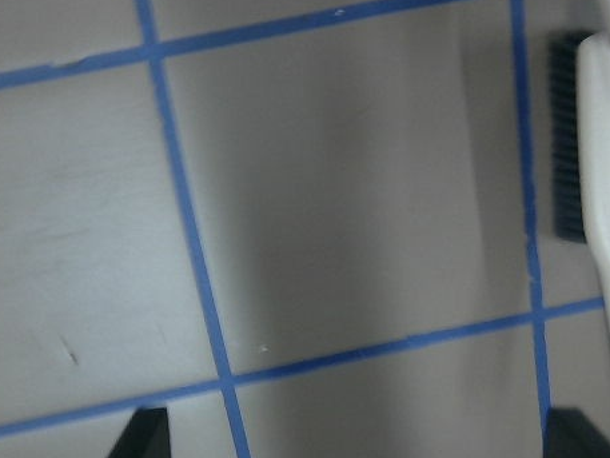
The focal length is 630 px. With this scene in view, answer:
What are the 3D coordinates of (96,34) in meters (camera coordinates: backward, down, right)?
(-0.401, -0.123, -0.131)

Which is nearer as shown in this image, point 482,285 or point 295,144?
point 295,144

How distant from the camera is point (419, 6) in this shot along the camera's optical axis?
41.5 centimetres

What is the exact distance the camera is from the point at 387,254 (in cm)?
44.9

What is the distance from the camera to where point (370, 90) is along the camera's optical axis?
1.389 feet

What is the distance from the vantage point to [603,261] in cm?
40.8

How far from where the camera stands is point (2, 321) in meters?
0.434

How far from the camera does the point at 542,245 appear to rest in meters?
0.458

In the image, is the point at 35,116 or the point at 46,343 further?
the point at 46,343

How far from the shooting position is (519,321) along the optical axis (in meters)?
0.469

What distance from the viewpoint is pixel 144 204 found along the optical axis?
1.398 feet

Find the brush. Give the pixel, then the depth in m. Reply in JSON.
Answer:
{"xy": [609, 204], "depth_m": 0.396}

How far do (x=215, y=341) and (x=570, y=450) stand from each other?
1.145 feet

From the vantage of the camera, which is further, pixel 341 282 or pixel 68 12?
pixel 341 282

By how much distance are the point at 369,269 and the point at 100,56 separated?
22.8cm

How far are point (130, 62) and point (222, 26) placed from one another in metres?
0.063

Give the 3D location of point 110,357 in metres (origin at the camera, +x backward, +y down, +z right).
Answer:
(-0.446, 0.092, -0.140)

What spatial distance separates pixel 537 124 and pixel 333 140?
0.144m
